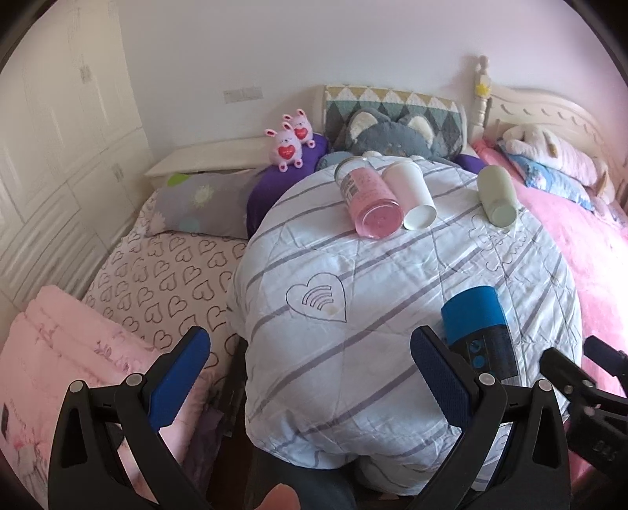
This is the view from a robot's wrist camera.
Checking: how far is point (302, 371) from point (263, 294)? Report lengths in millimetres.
approximately 99 millimetres
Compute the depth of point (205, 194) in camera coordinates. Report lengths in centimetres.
approximately 99.4 centimetres
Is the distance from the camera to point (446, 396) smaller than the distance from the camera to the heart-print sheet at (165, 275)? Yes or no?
yes
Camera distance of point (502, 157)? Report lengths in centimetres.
approximately 85.3 centimetres
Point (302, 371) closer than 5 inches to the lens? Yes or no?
no
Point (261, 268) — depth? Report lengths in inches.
approximately 11.7 inches
